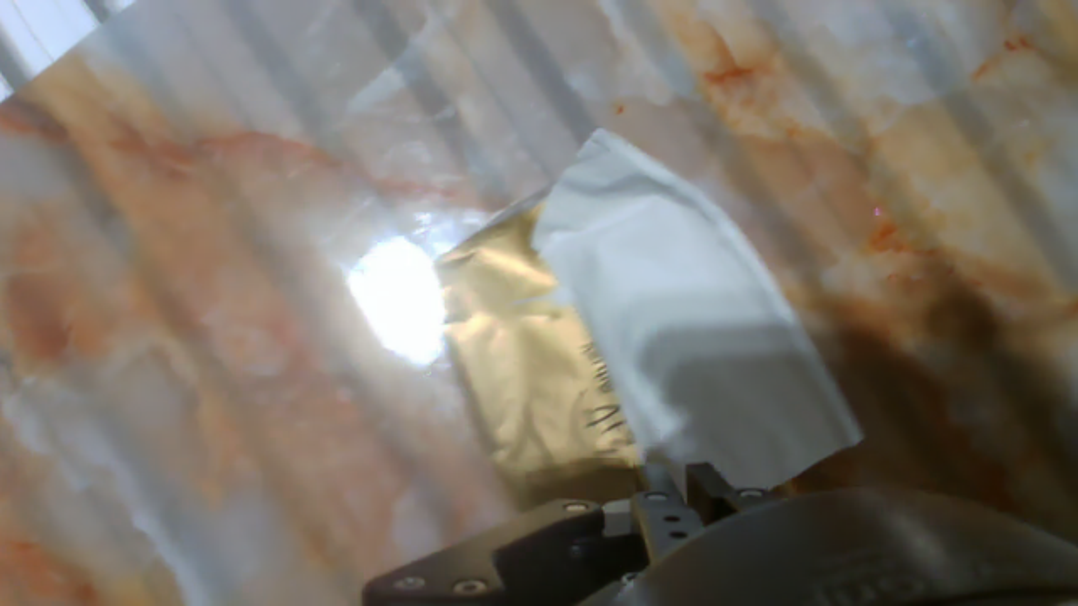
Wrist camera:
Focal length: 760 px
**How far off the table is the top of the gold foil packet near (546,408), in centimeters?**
roughly 5.6 centimeters

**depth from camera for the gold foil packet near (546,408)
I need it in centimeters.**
roughly 26.4 centimeters

